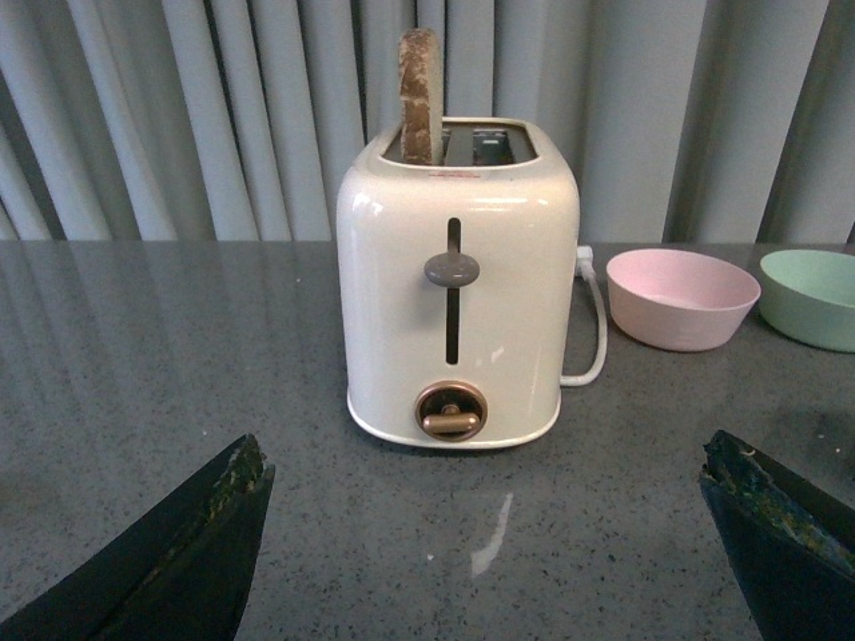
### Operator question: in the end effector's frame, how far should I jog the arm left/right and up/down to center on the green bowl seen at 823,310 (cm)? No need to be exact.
Right 29 cm, down 12 cm

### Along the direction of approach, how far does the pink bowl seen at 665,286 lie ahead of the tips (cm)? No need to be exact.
36 cm

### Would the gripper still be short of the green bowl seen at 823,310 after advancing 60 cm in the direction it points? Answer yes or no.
No

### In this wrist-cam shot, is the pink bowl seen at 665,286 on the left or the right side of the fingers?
Right

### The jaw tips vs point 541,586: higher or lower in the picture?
Higher

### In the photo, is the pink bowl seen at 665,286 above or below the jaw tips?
Above

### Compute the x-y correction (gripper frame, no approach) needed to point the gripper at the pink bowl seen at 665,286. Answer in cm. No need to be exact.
Right 21 cm, down 14 cm

